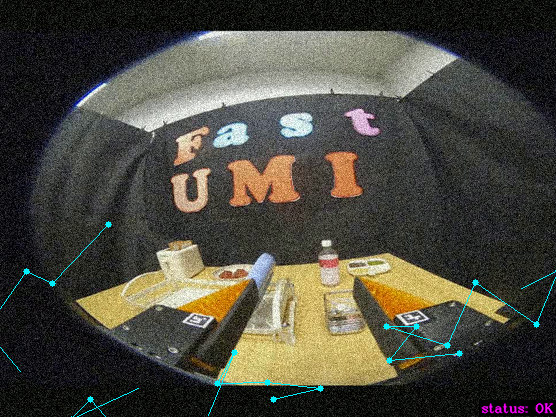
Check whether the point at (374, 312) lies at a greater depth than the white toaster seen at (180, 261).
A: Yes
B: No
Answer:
B
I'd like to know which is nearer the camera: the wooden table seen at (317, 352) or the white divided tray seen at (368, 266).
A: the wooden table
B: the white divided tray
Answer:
A
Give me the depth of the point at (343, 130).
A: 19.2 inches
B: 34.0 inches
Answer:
B
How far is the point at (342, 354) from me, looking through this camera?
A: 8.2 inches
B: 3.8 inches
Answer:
A
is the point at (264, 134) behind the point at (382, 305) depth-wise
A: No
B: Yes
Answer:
B
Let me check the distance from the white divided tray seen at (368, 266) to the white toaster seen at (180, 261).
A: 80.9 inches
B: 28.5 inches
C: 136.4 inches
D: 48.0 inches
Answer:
B
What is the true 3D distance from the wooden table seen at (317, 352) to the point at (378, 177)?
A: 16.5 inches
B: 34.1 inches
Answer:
B
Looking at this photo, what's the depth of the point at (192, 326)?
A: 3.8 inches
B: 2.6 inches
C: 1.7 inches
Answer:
B
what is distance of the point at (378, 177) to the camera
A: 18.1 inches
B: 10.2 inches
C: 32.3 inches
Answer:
C
